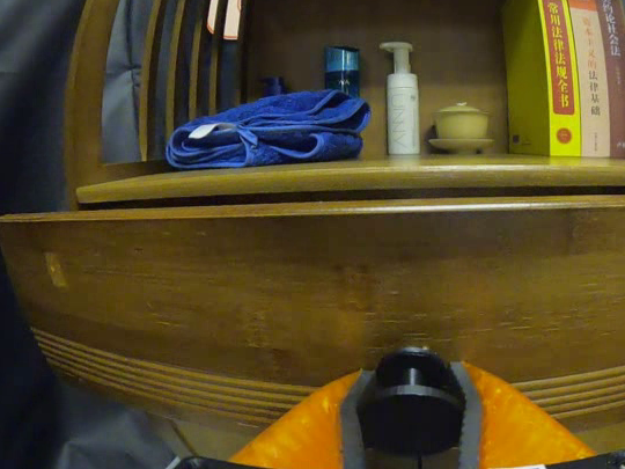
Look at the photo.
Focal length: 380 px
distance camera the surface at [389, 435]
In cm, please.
11.0 centimetres

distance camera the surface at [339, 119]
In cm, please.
35.8 centimetres

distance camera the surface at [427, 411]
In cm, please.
10.8 centimetres

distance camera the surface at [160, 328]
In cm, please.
18.5 centimetres

